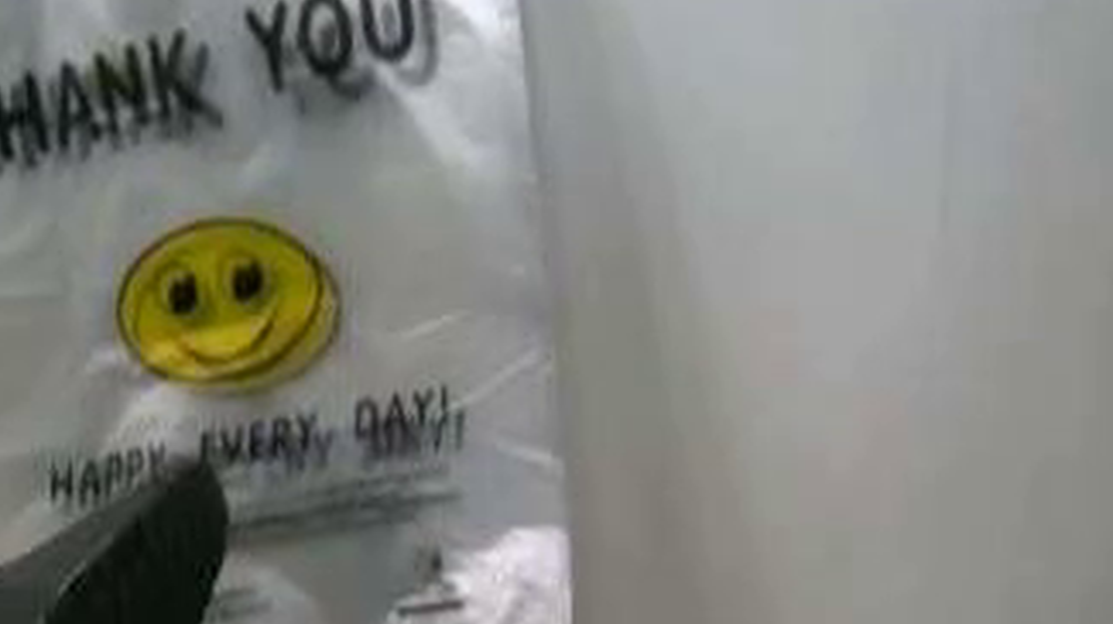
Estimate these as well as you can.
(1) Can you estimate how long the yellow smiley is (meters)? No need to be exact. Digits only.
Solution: 0.11
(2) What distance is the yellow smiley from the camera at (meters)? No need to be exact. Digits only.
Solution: 0.55
